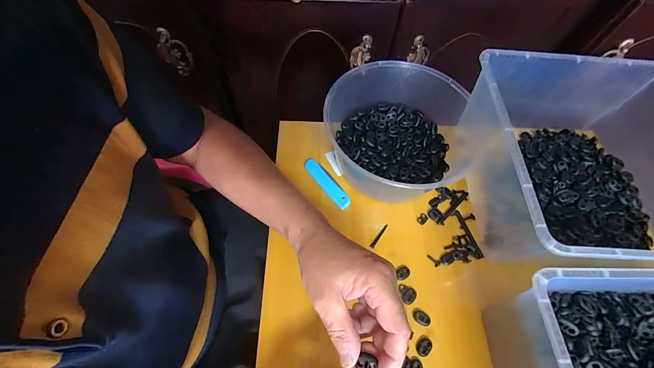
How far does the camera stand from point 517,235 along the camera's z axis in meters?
0.40

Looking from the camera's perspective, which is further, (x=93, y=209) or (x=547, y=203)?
(x=547, y=203)

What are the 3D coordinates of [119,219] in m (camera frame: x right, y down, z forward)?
(-0.173, 0.030, 0.232)

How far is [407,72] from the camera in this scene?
1.496 ft

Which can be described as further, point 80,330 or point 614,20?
point 614,20

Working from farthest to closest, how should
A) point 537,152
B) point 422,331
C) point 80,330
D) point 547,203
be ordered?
point 537,152, point 547,203, point 422,331, point 80,330

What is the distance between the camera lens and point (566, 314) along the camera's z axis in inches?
11.04

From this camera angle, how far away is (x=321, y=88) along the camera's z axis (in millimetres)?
628

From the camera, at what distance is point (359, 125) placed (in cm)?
47.9

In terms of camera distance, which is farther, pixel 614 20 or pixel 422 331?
pixel 614 20

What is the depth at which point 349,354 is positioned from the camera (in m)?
0.23

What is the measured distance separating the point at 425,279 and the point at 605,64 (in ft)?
1.36

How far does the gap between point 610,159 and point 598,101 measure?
3.88 inches

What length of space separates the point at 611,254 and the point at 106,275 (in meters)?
0.45

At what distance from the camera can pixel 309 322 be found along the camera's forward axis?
13.81 inches

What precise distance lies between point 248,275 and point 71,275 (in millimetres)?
254

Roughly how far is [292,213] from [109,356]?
0.627 feet

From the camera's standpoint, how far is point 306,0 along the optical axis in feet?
1.47

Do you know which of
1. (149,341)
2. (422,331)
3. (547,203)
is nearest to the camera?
(149,341)

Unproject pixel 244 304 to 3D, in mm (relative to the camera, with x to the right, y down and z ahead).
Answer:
(-123, 180, 417)

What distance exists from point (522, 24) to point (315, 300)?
24.50 inches

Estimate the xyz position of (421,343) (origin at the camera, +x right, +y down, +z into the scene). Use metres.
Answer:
(0.117, 0.197, 0.344)

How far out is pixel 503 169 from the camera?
0.46m
